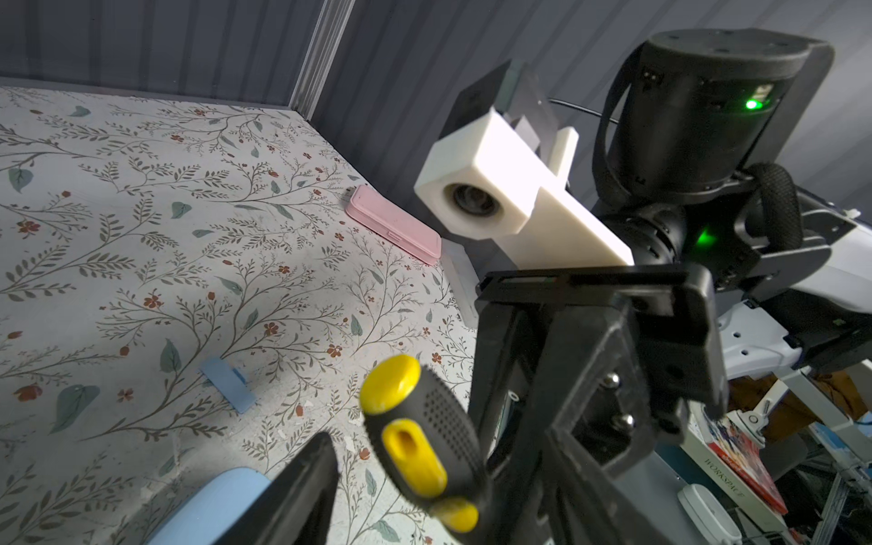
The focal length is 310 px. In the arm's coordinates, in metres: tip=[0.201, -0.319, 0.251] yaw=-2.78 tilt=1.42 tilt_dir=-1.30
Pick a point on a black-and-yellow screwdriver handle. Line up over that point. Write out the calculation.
Black-and-yellow screwdriver handle: at (420, 438)
Where the gripper would land: below the picture
Error right in the picture ≈ -0.018 m
Error up in the picture ≈ -0.013 m (as if seen from straight overhead; perspective puts the point's pixel above the landing spot)
Picture right, in the arm's axes = (cos(yaw), sin(yaw)) = (cos(-2.78), sin(-2.78)) = (-0.935, -0.354)
Picture up, in the arm's axes = (-sin(yaw), cos(yaw)) = (0.354, -0.935)
Move = error right × picture right + error up × picture up = -0.018 × (-0.935, -0.354) + (-0.013) × (0.354, -0.935) = (0.012, 0.019) m
Goal = tip + move = (0.201, -0.319) + (0.012, 0.019) = (0.213, -0.300) m
Distance to move = √(0.012² + 0.019²) = 0.022 m
Lined up before moving (within 0.02 m)? 0.022 ≥ 0.02, so no
